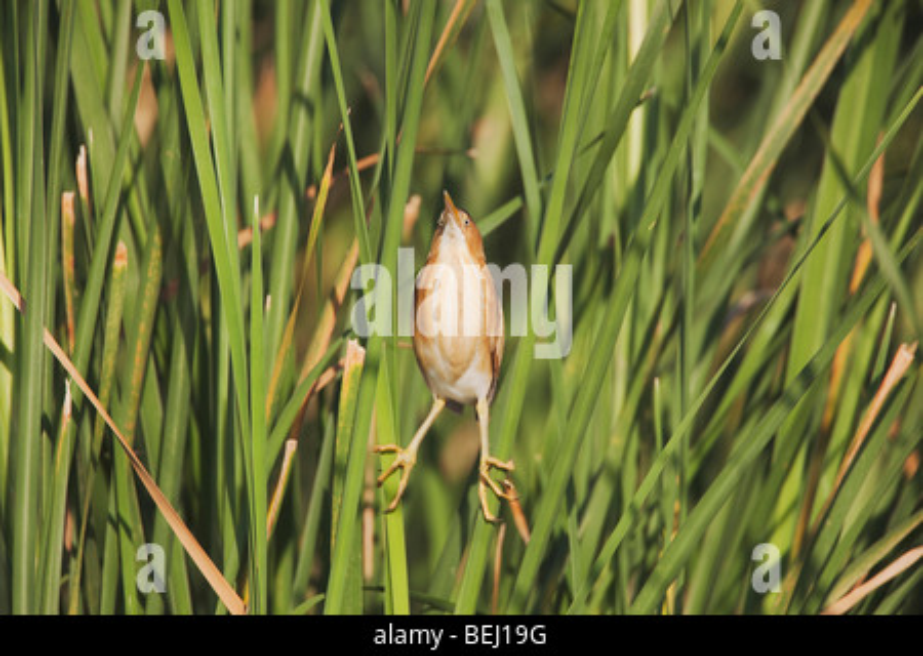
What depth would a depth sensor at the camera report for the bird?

The bird appears at a camera distance of 105.0 cm.

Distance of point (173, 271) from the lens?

Point (173, 271) is at a depth of 111.3 cm.

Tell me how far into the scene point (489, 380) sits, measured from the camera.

The camera is separated from point (489, 380) by 106.8 cm.

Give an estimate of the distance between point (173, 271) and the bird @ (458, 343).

Between point (173, 271) and the bird @ (458, 343), the distance is 22.6 cm.

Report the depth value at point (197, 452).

The distance between the lens and point (197, 452) is 109.7 cm.

